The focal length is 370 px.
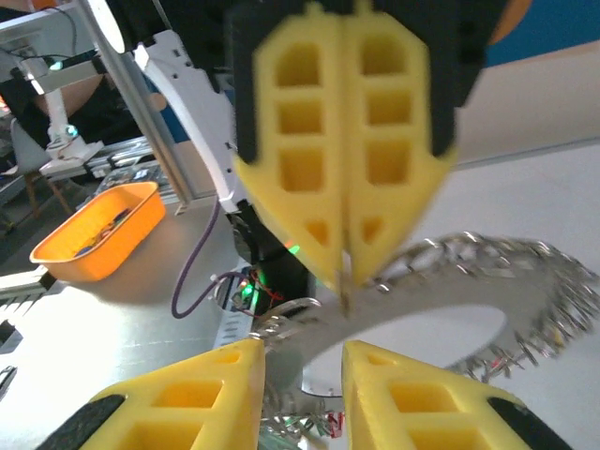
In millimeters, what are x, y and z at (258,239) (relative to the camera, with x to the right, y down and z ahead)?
(-46, 17, 424)

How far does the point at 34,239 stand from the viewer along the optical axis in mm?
2972

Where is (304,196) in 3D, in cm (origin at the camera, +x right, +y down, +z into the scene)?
(0.1, -0.6, 8.3)

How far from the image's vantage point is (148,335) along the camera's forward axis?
505 mm

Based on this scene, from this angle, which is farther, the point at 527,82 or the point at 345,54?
the point at 527,82

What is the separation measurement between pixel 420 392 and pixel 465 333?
1.162 feet

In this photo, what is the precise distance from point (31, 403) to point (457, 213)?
2.052ft

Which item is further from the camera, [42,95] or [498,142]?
[42,95]

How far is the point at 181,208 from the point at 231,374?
0.76 meters

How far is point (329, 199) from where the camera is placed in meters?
0.08

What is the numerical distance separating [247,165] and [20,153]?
3625mm

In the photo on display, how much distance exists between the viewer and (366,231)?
0.277 feet

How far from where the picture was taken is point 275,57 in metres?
0.08

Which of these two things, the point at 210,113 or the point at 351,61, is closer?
the point at 351,61

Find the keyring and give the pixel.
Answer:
(469,293)

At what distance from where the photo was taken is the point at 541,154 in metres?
0.61

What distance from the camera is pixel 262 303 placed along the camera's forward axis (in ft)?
1.58

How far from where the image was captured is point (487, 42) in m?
0.12
